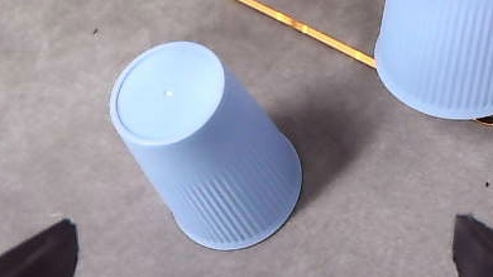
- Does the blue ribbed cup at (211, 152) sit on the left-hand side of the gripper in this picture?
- yes
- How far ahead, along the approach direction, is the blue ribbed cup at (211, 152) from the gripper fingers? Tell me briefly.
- 12.7 cm forward.
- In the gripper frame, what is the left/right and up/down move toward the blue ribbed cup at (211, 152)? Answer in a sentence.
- Move the gripper 2.5 cm left and 4.3 cm down.
